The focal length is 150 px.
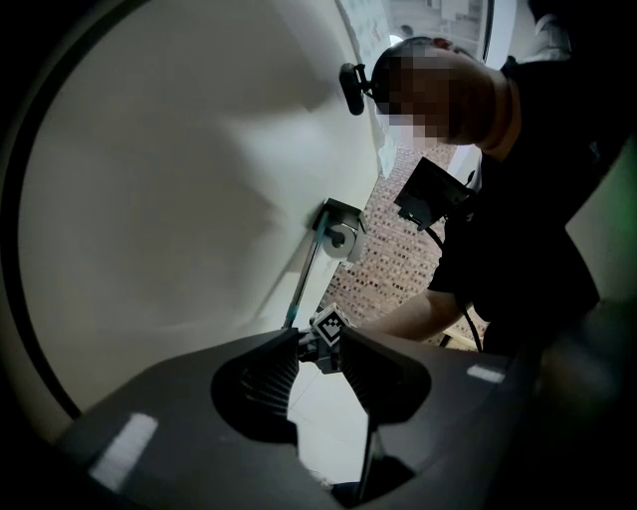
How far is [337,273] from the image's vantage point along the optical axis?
2.33 m

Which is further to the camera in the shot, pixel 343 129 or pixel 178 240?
pixel 343 129

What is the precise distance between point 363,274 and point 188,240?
7.209 feet

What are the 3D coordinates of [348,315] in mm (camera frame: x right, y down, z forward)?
(464, 936, 2151)

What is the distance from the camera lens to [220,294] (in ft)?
0.80

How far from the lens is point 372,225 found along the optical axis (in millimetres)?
2215

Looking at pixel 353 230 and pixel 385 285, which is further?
pixel 385 285

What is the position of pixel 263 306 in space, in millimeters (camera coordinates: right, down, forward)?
(-149, 143, 380)

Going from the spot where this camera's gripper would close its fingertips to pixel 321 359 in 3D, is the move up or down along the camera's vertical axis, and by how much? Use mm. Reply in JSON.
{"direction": "down", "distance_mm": 198}

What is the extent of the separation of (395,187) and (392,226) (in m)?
0.67

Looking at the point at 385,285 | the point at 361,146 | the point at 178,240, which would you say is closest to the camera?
the point at 178,240

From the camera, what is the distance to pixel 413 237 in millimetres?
1950

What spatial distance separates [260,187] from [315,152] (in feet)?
0.48

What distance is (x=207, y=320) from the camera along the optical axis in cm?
23.8

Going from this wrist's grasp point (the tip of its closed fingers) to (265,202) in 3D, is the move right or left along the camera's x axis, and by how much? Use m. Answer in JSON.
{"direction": "left", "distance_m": 0.098}

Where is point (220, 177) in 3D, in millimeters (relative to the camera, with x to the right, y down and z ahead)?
(-126, -98, 162)

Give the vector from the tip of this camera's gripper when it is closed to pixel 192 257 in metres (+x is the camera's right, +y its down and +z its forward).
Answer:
(-0.186, -0.048, 0.066)

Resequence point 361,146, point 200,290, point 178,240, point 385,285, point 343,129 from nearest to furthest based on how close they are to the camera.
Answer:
point 178,240 < point 200,290 < point 343,129 < point 361,146 < point 385,285

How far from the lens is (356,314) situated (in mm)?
2105

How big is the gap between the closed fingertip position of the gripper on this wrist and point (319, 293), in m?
0.65

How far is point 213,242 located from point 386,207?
7.946ft

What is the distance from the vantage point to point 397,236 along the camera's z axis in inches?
80.49

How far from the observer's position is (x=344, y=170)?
0.40 metres

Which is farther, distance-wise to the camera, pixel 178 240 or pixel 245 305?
pixel 245 305

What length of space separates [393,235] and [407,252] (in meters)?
0.32

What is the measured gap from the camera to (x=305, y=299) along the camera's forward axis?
612 millimetres

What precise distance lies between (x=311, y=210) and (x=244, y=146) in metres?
0.21
